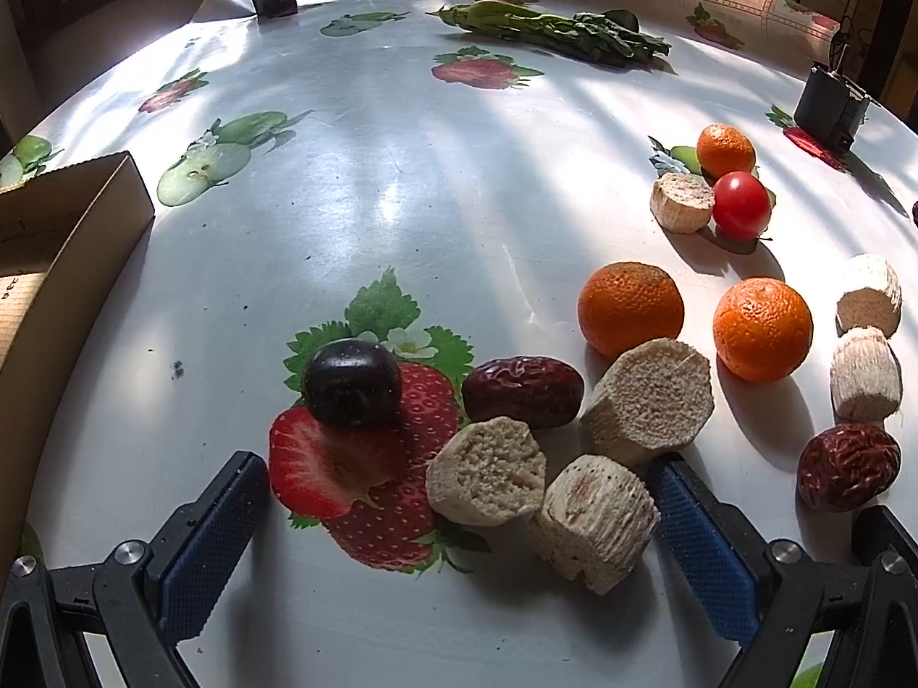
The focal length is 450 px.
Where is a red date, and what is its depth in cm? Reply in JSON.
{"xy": [523, 391], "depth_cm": 10.6}
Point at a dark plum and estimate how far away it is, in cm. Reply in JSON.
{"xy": [352, 381], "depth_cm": 10.8}
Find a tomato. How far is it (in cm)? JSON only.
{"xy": [740, 205], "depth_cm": 15.2}
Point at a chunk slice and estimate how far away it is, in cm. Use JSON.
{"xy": [681, 201], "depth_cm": 15.6}
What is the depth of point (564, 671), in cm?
8.0
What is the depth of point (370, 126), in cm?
21.6
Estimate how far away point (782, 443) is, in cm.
11.3
